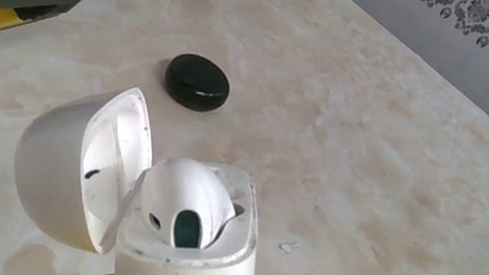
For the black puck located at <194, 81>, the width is 1.9 inches.
